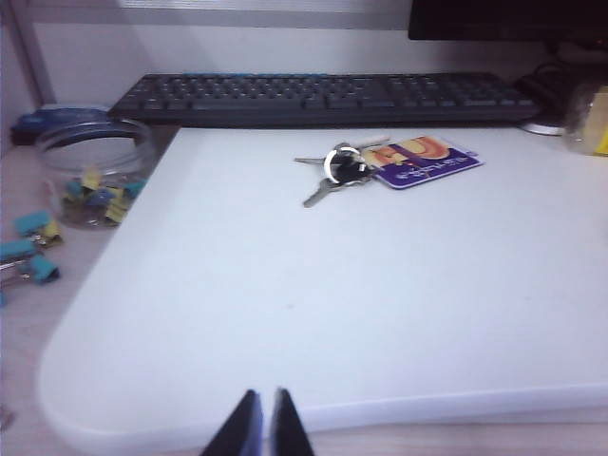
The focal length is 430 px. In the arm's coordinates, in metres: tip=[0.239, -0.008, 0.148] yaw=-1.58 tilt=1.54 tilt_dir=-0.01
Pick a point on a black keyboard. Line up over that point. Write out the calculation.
Black keyboard: at (188, 100)
Going straight down, the gripper lands: below the picture
Error right in the picture: about -0.123 m
Error up in the picture: about 0.393 m
Picture right, in the arm's axes = (cos(yaw), sin(yaw)) = (cos(-1.58), sin(-1.58)) = (-0.009, -1.000)
Picture up, in the arm's axes = (-sin(yaw), cos(yaw)) = (1.000, -0.009)
Move = error right * picture right + error up * picture up = -0.123 * (-0.009, -1.000) + 0.393 * (1.000, -0.009) = (0.394, 0.119) m
New position = tip + move = (0.239, -0.008) + (0.394, 0.119) = (0.633, 0.111) m
Distance to move = sqrt(0.394^2 + 0.119^2) = 0.412 m
Lined up before the move (within 0.02 m)? 0.412 >= 0.02, so no
